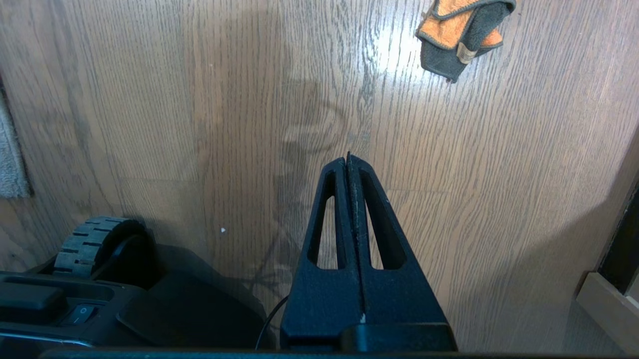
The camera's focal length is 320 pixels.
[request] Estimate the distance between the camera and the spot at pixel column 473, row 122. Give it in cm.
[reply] 43.1 centimeters
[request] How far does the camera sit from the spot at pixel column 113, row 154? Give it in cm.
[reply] 47.8 centimeters
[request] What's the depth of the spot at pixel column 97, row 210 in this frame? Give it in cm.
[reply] 51.7 centimeters
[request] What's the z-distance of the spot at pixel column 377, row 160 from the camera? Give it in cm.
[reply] 45.7 centimeters
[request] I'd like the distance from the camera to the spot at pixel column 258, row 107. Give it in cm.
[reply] 44.0 centimeters
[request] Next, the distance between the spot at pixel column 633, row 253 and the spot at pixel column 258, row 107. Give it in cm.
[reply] 56.0 centimeters
